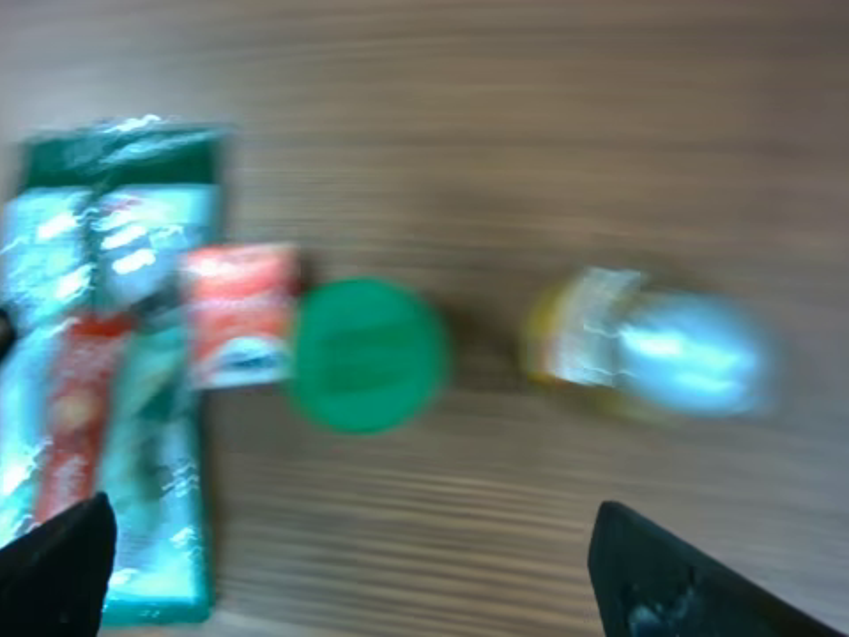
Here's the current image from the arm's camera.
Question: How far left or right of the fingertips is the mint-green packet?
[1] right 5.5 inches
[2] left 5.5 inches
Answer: 2

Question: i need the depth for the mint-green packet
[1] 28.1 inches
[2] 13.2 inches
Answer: 2

